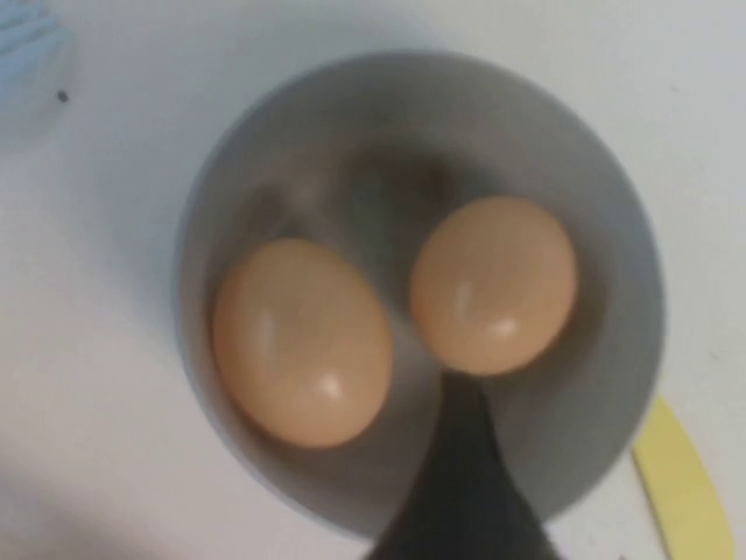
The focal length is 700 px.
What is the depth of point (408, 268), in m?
0.217
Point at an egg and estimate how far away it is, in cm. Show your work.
Location: (301, 335)
Edges: (240, 261), (365, 427)
Span in the image = sqrt((365 - 240)^2 + (427 - 261)^2) = 208 px
Physical span: about 5.3 cm
Depth = focal length * physical span / span in the image = 700 * 5.3 / 208 = 17.8 cm
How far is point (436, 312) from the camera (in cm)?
18.9
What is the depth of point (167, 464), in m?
0.193
